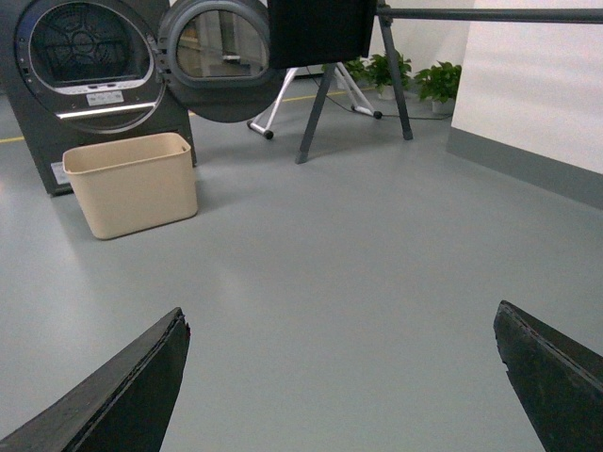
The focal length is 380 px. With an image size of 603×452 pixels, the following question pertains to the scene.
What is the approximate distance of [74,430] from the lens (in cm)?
6.1

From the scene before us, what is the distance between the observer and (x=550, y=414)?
80 millimetres

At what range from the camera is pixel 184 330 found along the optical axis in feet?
0.32

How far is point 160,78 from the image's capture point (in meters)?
1.37

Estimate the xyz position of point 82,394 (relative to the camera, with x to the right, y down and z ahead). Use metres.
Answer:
(-0.041, 0.031, 0.069)

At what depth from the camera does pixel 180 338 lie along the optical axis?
0.311ft

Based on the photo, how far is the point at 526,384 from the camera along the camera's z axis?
0.09 meters

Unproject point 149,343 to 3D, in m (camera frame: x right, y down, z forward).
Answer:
(-0.034, 0.025, 0.083)

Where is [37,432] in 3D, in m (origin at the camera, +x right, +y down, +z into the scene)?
(-0.043, 0.033, 0.061)

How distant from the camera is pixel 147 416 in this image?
0.08 meters

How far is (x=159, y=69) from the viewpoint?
52.31 inches

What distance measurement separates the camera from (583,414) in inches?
2.83
